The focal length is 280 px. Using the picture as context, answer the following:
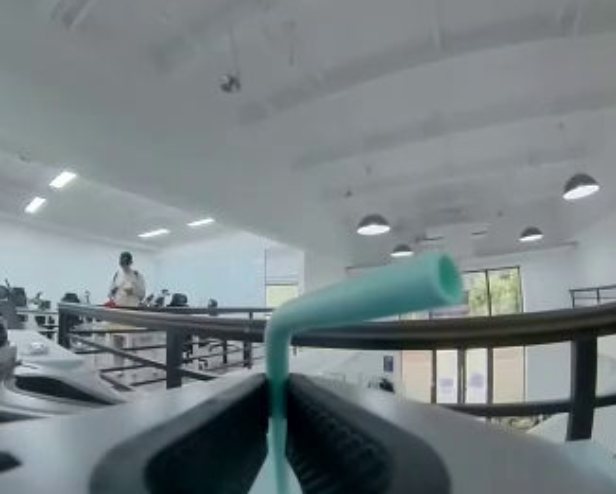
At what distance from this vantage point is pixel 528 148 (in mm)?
4501

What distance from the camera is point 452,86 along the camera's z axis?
11.342ft

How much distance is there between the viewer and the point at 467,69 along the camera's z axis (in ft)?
10.30

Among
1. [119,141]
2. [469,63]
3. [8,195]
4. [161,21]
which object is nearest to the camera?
[161,21]

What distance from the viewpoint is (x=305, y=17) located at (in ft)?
8.09

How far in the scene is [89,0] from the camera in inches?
61.56

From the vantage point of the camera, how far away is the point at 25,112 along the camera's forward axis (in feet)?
5.55

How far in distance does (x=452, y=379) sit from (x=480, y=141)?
22.870ft

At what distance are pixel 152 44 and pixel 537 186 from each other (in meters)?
7.43

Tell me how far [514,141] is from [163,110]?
5557mm

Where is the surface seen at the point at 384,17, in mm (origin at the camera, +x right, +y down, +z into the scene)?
(874, -2405, 2518)

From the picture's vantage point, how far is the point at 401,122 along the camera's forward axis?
4.27 m

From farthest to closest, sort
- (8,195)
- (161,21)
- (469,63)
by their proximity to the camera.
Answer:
(8,195)
(469,63)
(161,21)

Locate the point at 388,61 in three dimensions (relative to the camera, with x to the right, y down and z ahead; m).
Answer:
(1.041, -2.267, 3.128)

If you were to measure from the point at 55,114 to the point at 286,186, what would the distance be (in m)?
3.87

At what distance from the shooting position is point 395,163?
520.5 centimetres

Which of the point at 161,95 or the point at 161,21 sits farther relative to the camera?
the point at 161,95

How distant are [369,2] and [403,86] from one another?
138.9 centimetres

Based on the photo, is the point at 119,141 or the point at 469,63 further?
the point at 469,63

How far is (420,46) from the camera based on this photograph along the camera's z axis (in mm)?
2894

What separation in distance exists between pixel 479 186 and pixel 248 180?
15.765 feet

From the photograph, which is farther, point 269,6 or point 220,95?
point 220,95

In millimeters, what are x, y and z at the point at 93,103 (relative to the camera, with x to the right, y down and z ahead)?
(-2184, -1486, 2259)
